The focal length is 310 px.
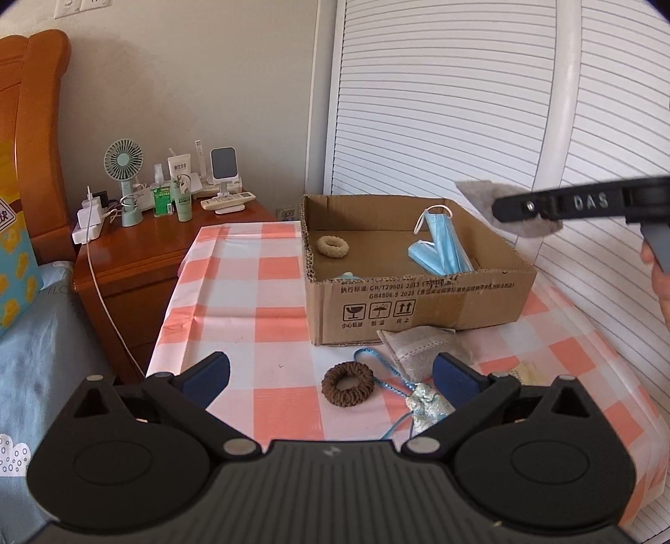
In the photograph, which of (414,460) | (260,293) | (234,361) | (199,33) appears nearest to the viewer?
(414,460)

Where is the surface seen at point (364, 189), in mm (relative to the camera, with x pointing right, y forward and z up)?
(105, 952, 290)

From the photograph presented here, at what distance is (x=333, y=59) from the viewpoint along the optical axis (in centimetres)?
86.4

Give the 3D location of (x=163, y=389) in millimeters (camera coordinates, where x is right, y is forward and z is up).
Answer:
(-51, 81, -33)

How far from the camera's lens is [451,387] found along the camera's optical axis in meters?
0.113

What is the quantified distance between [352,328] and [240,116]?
0.852m

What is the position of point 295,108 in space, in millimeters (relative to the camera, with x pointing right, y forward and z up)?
(-122, 936, 584)

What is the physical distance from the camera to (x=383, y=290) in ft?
0.890

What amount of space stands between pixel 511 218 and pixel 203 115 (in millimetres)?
920

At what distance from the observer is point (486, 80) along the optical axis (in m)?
0.496

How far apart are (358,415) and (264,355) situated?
107 mm

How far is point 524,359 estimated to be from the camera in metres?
0.293

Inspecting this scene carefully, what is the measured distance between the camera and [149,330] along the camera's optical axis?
59.3cm

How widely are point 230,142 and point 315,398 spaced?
88.3 cm

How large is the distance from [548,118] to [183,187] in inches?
29.67

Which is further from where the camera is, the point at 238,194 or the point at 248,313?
the point at 238,194

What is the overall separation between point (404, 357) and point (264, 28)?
100.7 cm

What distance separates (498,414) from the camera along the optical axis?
7.2 cm

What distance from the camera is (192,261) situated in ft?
1.391

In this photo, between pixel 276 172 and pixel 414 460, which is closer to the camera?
pixel 414 460

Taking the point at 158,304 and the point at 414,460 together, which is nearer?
the point at 414,460

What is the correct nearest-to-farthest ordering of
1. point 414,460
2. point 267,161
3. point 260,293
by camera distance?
point 414,460 < point 260,293 < point 267,161

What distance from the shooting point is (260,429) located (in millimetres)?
223
